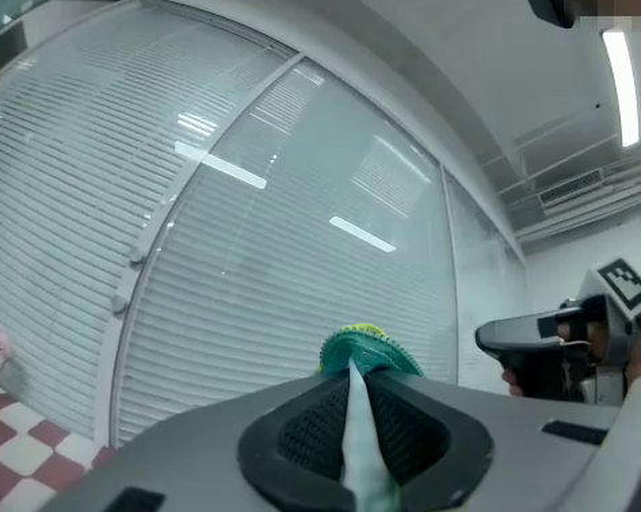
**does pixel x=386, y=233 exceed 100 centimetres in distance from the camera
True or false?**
false

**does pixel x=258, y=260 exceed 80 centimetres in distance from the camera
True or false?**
false

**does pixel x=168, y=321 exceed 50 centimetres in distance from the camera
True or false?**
false

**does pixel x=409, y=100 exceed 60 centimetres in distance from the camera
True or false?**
true

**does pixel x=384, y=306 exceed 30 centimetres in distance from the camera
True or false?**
true

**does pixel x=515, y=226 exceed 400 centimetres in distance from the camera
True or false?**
false

